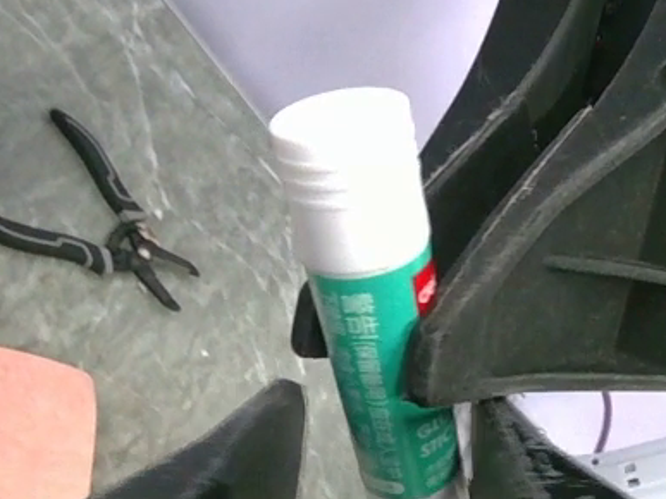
Query: how much further back is point (613, 50) compared to point (579, 240)
A. 3.0 centimeters
B. 1.9 centimeters
Result: A
Query: camera to point (529, 178) distance pls
A. 1.5 centimeters
B. 3.1 centimeters
C. 6.3 centimeters
D. 12.8 centimeters
Result: D
Query: Quick one: depth of point (353, 382)?
A. 6.6 centimeters
B. 11.7 centimeters
Result: B
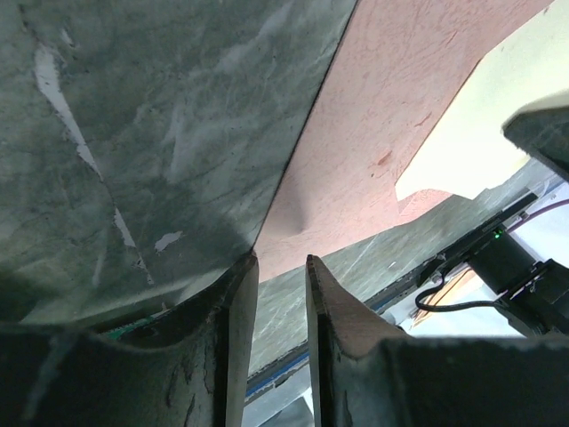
Query: how much further back is point (383, 152) compared to point (185, 214)
A. 3.9 centimeters
B. 7.9 centimeters
Result: A
Query: camera to point (366, 98) distance pls
A. 16.2 centimeters
B. 11.2 centimeters
Result: B
Query: Quick one: depth of point (137, 286)?
A. 20.2 centimeters
B. 12.1 centimeters
Result: B
